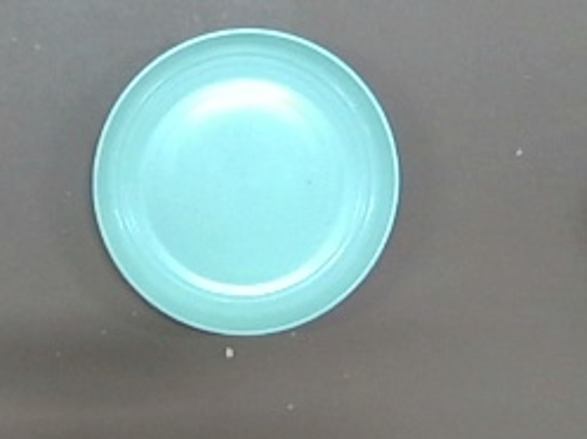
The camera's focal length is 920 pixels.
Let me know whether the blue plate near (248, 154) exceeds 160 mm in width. Yes
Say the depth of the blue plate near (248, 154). Approximately 606 mm
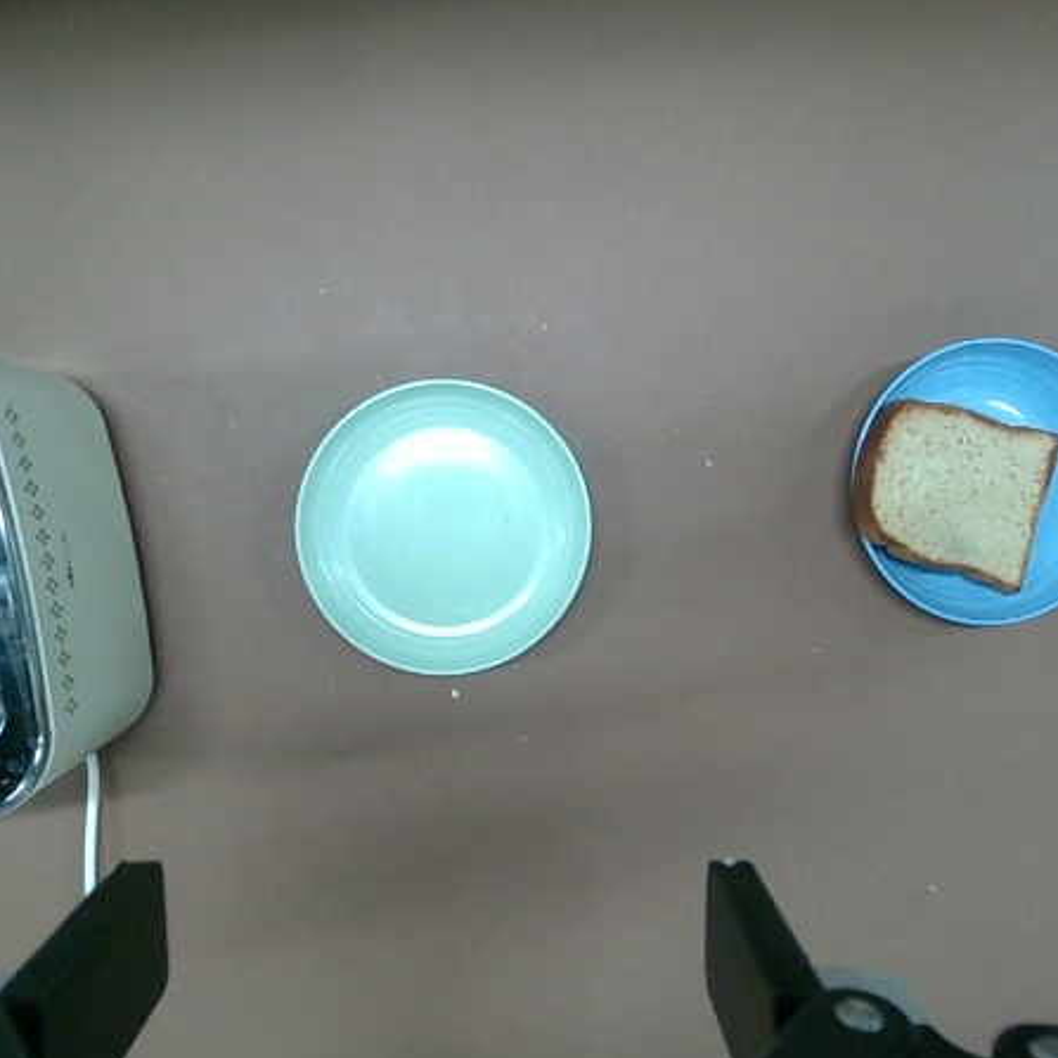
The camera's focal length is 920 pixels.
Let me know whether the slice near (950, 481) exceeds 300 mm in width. No
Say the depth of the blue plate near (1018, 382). Approximately 640 mm
